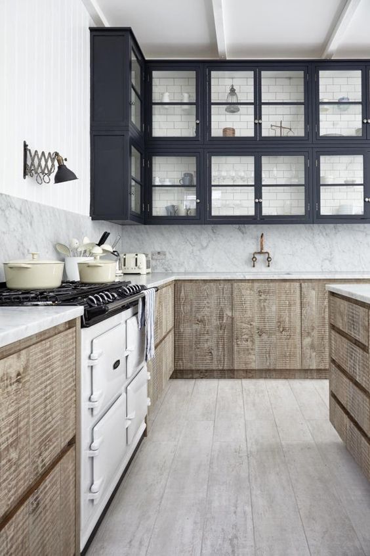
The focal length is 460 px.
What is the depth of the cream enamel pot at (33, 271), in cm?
188.7
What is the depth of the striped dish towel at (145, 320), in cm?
244.9
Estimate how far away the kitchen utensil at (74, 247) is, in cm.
296.3
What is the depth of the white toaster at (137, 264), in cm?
382.3
